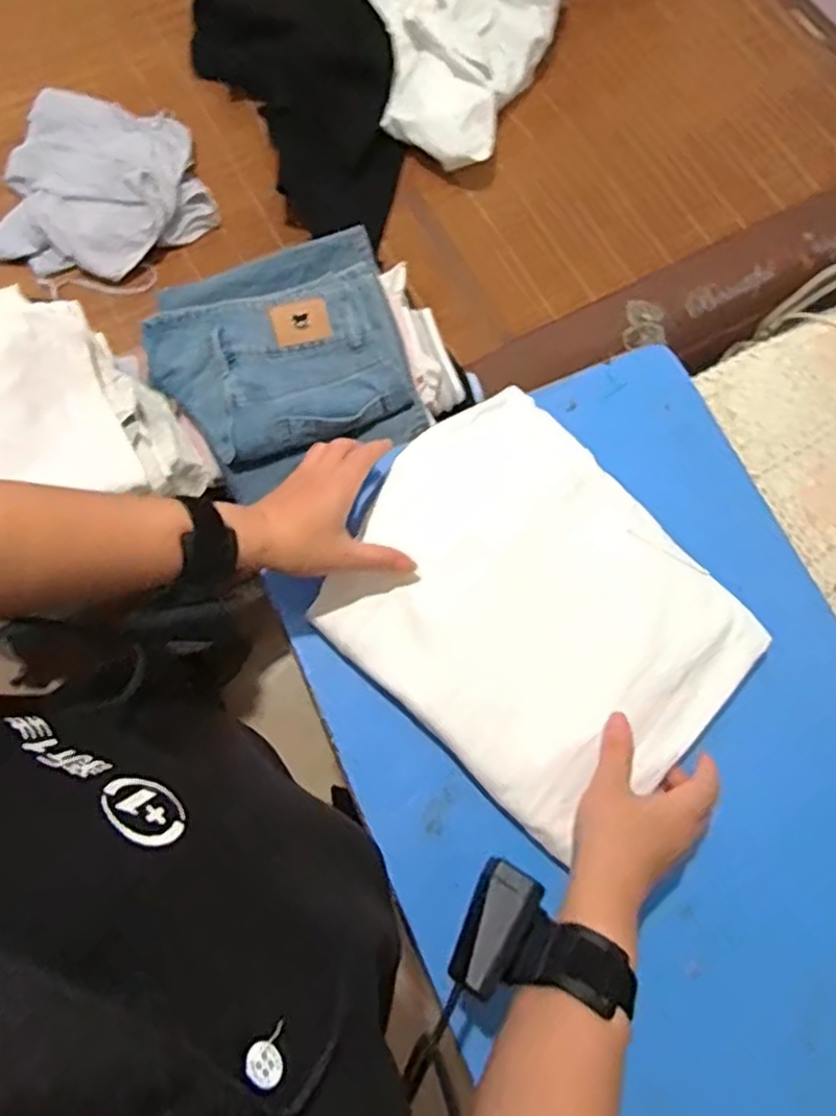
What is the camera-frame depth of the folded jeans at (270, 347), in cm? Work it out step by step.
Edge pixels: (147, 380), (386, 296)
Real size parallel to the image plane ~ 27.7 cm
Apparent size = sqrt((386 - 147)**2 + (380 - 296)**2) = 253 px
Focal length ~ 750 px
Depth = focal length * real size / apparent size = 750 * 27.7 / 253 = 82.1 cm
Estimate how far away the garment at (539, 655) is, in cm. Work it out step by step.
Edge pixels: (389, 465), (686, 753)
Real size parallel to the image plane ~ 30.4 cm
Apparent size = sqrt((686 - 389)**2 + (753 - 465)**2) = 414 px
Depth = focal length * real size / apparent size = 750 * 30.4 / 414 = 55.1 cm
